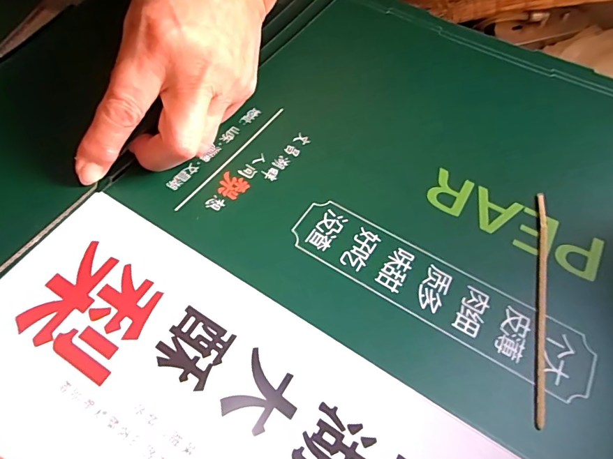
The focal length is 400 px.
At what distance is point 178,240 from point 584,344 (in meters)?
0.212

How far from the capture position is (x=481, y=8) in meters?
0.770

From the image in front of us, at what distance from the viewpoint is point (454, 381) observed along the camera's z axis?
186 millimetres

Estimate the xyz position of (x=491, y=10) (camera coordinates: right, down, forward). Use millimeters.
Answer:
(355, -419, 768)

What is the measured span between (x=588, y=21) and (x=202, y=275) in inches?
35.45

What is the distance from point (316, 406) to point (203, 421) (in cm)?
5.0

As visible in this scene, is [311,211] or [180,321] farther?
[311,211]

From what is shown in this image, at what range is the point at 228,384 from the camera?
181 mm

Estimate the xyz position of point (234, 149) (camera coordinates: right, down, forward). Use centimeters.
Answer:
(-4.6, -5.1, 25.5)

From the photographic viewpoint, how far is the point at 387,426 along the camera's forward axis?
0.174 m

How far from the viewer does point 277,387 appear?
0.181m

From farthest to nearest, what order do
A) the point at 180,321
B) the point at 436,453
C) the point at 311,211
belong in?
the point at 311,211
the point at 180,321
the point at 436,453

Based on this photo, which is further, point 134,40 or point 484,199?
point 484,199

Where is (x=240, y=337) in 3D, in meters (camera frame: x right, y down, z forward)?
(-0.031, 0.051, 0.190)

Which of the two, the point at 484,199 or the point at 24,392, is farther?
the point at 484,199

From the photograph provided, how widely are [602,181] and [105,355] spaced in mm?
341

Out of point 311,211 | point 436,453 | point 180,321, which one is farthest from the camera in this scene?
point 311,211

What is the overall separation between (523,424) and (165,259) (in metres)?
0.186

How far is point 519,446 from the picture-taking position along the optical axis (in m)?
0.174

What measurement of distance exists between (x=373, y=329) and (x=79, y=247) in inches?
6.10

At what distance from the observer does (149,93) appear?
0.205 m

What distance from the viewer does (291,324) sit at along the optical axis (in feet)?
0.630

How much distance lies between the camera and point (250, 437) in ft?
0.566
